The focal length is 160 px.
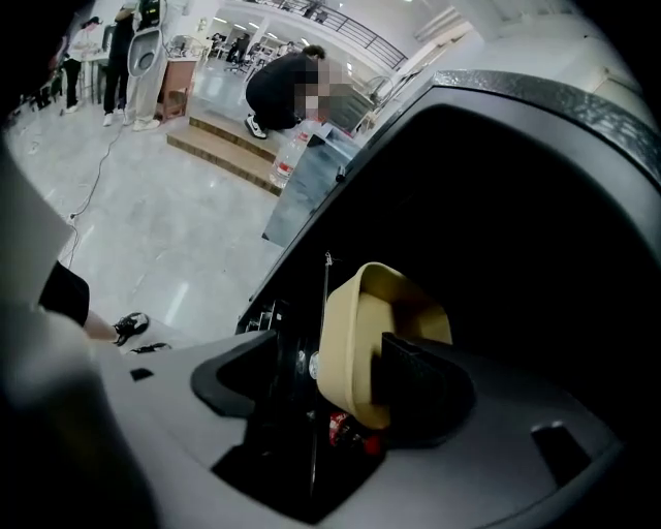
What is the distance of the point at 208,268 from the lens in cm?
80.2

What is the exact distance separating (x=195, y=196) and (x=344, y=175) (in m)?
1.370

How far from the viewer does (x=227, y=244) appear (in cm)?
93.5

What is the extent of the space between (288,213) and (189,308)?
790mm

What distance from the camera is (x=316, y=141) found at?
58.3 cm

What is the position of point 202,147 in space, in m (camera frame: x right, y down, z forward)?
(-1.221, -1.080, 1.034)

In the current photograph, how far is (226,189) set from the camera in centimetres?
109.7

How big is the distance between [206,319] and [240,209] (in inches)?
32.97

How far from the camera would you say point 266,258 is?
1.053 meters

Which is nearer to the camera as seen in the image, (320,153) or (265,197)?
(320,153)

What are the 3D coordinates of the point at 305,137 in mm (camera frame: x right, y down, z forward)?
(-203, -956, 1026)

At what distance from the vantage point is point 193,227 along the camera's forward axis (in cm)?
83.4

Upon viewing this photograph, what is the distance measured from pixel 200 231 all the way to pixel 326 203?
1130 mm

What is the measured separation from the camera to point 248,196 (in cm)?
119.0

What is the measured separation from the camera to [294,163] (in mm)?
1148

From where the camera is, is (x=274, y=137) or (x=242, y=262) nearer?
(x=242, y=262)

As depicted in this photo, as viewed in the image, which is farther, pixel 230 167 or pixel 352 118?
pixel 352 118

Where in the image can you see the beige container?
[356, 310]
